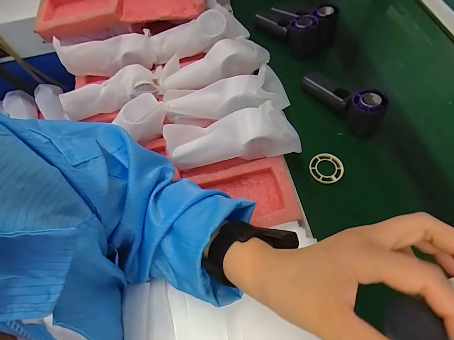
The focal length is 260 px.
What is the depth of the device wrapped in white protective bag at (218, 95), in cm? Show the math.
Endpoints: (166, 113), (283, 86)
Physical size: about 19.6 cm
Size in pixels = sqrt((283 - 166)^2 + (113 - 86)^2) = 120 px
Depth = focal length * physical size / size in pixels = 260 * 19.6 / 120 = 42.5 cm
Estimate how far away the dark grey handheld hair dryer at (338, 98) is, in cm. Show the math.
Endpoints: (301, 84), (387, 108)
Physical size: about 15.3 cm
Size in pixels = sqrt((387 - 301)^2 + (108 - 84)^2) = 89 px
Depth = focal length * physical size / size in pixels = 260 * 15.3 / 89 = 44.7 cm
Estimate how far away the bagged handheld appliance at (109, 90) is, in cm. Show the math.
Endpoints: (64, 112), (153, 74)
Physical size: about 17.0 cm
Size in pixels = sqrt((153 - 64)^2 + (112 - 74)^2) = 97 px
Depth = focal length * physical size / size in pixels = 260 * 17.0 / 97 = 45.6 cm
